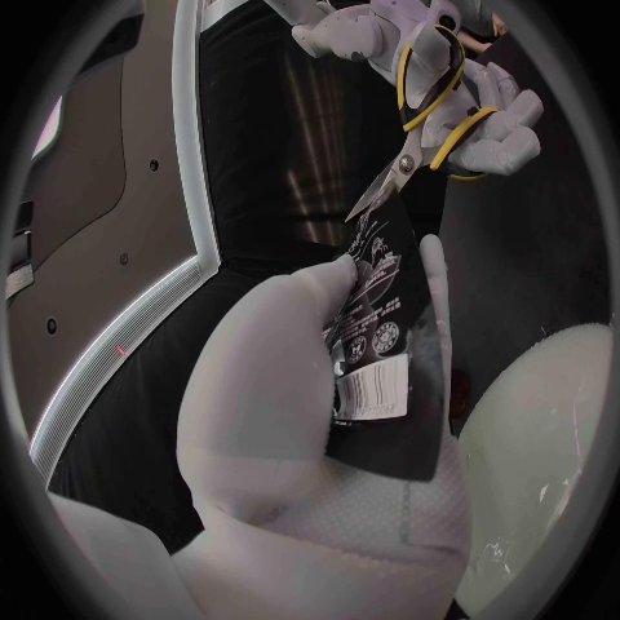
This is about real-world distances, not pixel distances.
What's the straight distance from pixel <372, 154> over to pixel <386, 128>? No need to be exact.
roughly 14 cm
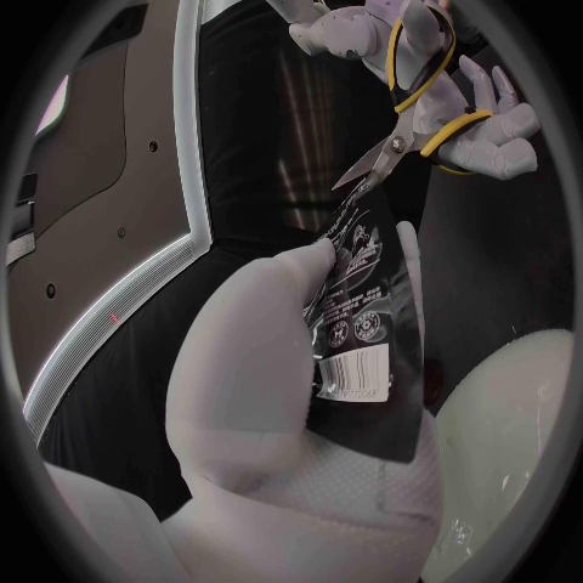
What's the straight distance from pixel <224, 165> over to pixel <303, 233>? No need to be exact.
roughly 75 cm
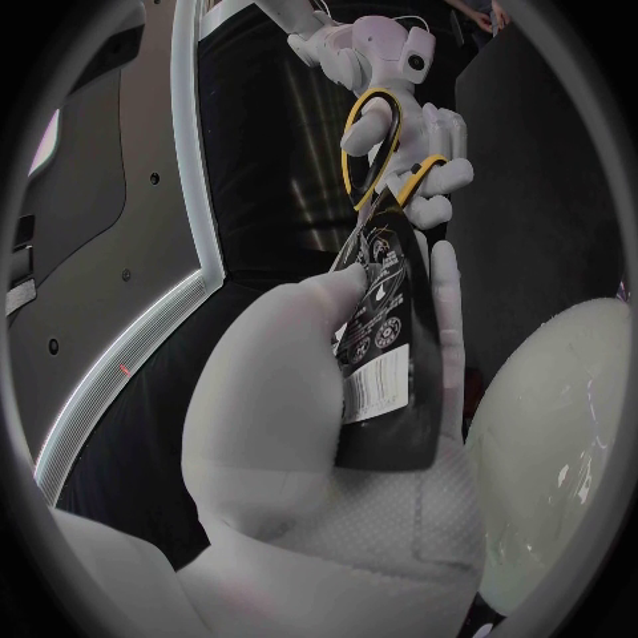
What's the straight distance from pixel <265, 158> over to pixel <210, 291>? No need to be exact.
roughly 97 cm
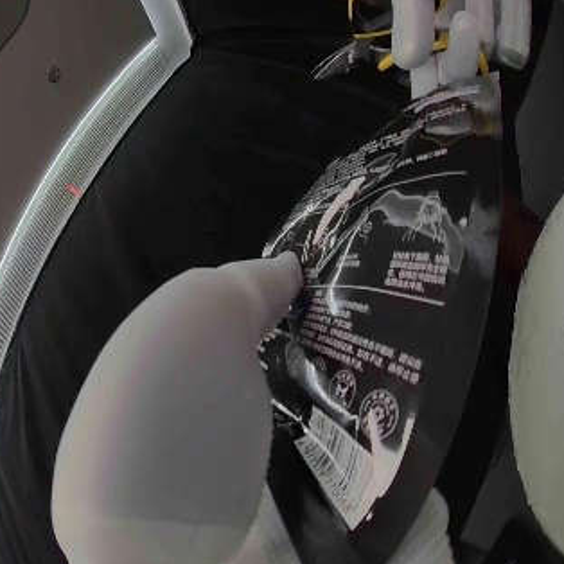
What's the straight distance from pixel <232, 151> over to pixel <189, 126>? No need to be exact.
roughly 31 cm
